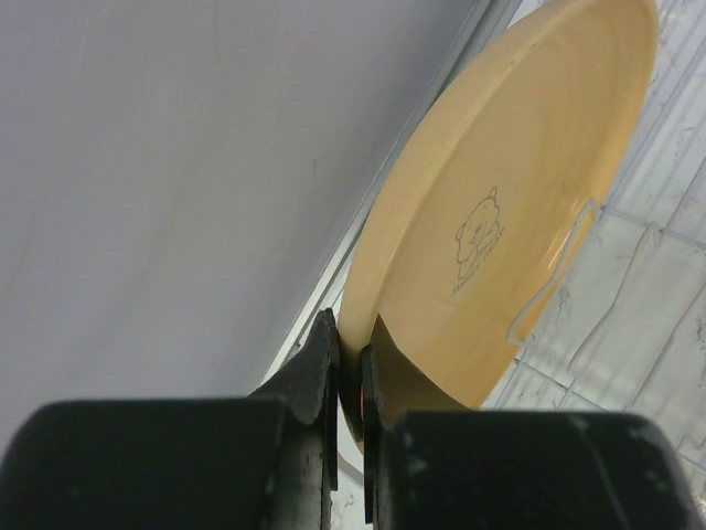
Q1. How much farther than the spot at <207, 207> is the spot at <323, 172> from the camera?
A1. Approximately 70mm

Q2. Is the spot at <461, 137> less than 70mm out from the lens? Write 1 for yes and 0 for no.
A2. 0

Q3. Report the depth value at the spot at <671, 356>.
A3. Approximately 258mm

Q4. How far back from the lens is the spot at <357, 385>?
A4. Approximately 84mm

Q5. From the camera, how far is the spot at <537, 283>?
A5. Approximately 229mm

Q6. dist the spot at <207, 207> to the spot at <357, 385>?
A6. Approximately 201mm

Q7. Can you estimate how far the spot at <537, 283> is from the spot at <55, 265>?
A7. Approximately 239mm

